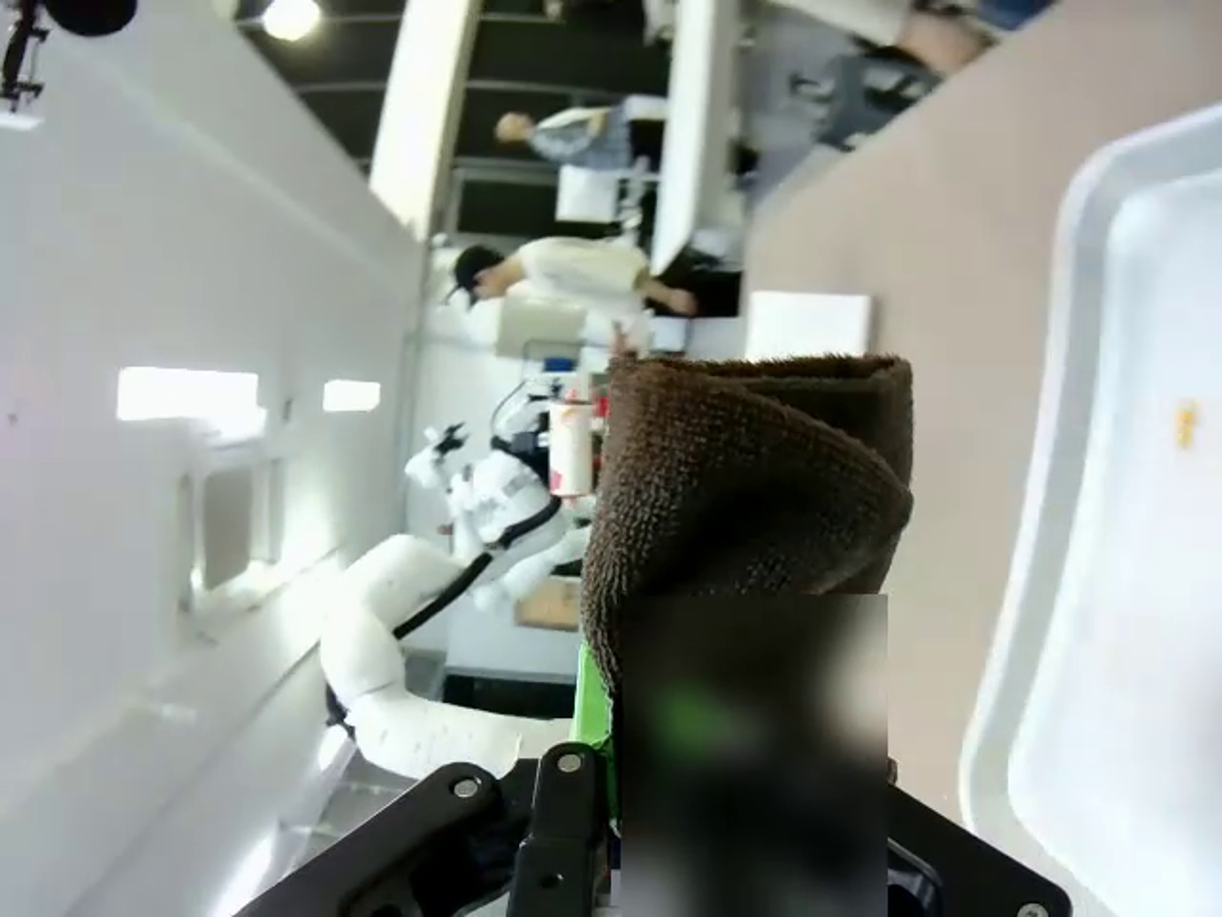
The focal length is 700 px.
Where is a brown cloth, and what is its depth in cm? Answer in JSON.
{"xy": [757, 478], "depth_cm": 12.7}
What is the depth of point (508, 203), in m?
5.007
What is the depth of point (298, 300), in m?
3.230
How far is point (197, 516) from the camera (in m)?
2.413
